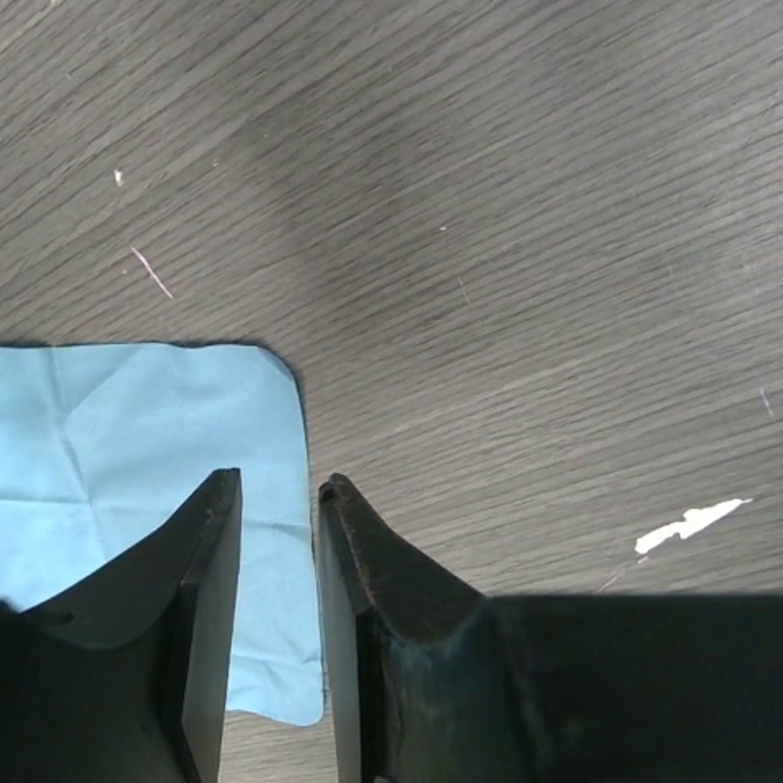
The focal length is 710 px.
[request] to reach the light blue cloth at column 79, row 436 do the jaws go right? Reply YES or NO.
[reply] NO
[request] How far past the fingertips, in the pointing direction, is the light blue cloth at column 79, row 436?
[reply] about 1.8 in
